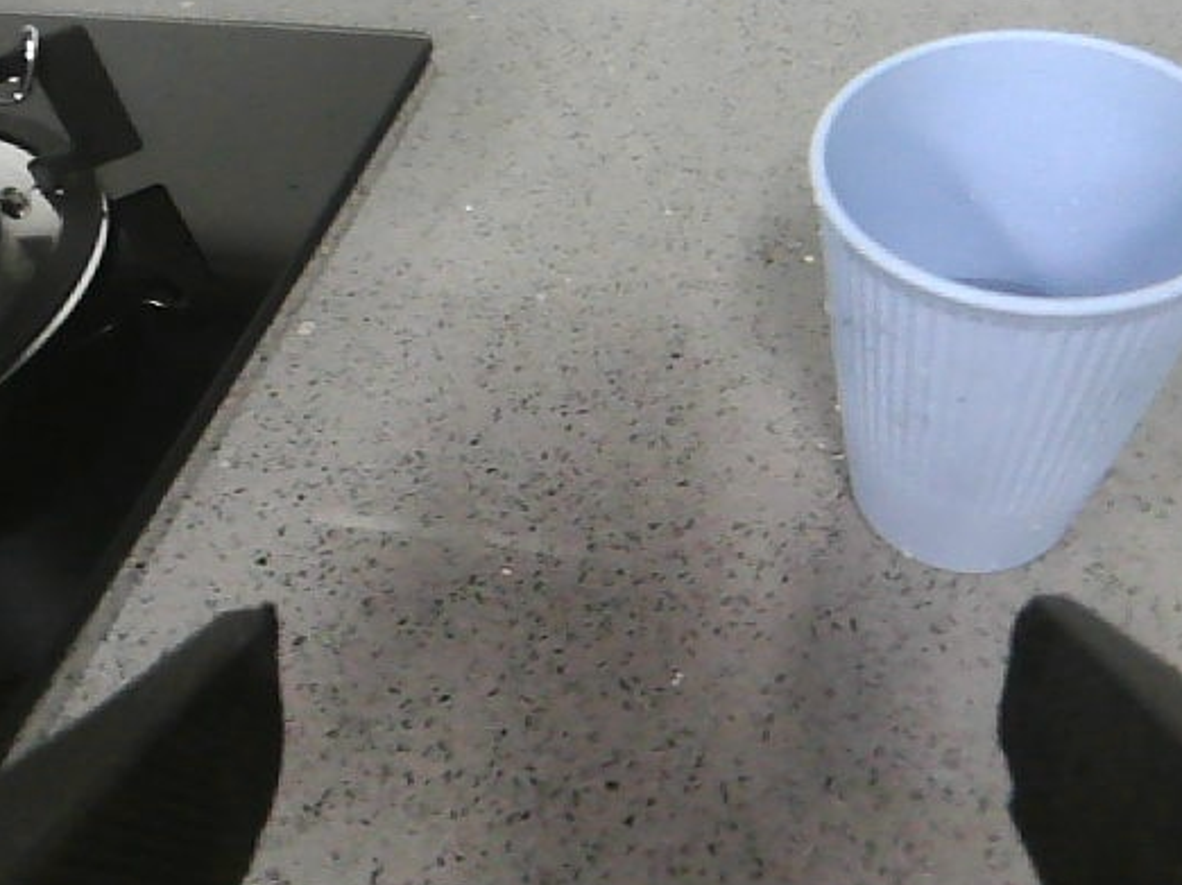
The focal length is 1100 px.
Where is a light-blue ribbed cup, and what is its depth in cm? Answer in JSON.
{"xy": [1033, 315], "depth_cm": 18.5}
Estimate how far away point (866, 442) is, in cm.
25.2
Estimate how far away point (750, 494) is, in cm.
29.4
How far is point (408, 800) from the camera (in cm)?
24.7
